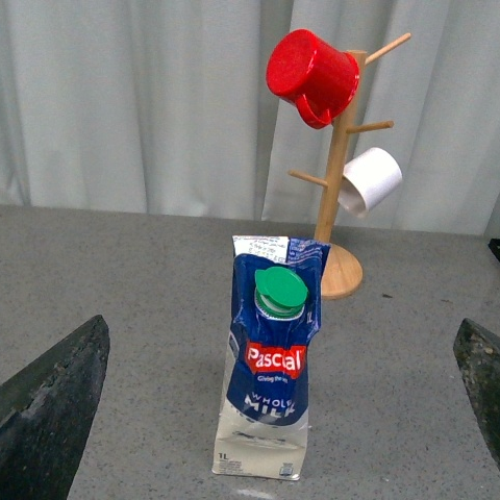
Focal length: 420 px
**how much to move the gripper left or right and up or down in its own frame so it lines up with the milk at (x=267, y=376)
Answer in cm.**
0.6 to the right and 12.2 down

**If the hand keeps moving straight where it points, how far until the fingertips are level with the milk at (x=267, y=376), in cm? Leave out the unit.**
10.3

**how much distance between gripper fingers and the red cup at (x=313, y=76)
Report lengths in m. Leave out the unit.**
0.348

